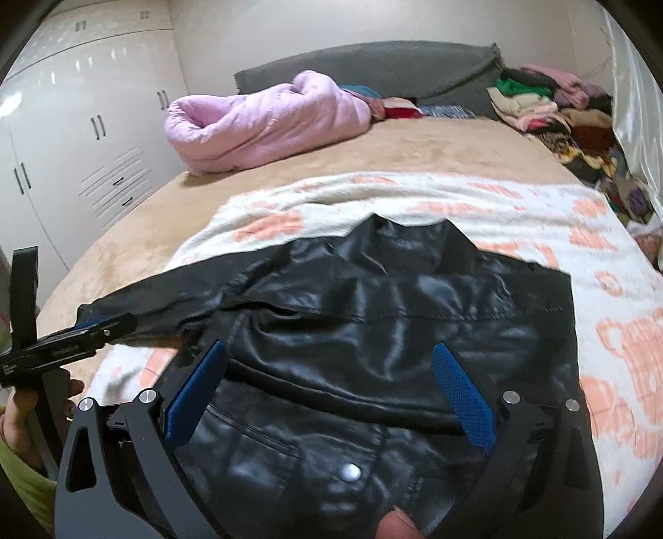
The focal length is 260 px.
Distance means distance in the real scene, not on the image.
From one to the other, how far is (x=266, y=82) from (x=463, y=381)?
7.530 feet

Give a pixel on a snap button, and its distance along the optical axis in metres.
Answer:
[352,472], 0.151 metres

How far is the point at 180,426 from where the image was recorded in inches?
2.42

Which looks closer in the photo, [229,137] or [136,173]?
[229,137]

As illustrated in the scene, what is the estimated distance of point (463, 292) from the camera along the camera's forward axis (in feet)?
0.781

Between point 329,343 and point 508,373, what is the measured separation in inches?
6.81

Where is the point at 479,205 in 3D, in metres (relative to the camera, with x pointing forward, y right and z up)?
(0.416, 0.288, 0.127)

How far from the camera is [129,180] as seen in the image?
1565 millimetres

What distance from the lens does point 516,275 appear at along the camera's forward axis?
241 millimetres

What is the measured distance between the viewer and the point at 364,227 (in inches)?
14.37

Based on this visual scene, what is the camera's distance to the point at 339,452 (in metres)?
0.167

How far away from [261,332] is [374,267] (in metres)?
0.157

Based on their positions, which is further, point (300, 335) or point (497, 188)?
point (497, 188)

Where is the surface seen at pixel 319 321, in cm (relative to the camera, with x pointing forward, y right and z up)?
(25.6, -1.1, -5.1)

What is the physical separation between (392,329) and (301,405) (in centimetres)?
11.2

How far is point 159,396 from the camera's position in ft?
0.208

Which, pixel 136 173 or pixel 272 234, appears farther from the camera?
pixel 136 173

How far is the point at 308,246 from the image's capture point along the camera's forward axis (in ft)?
1.237
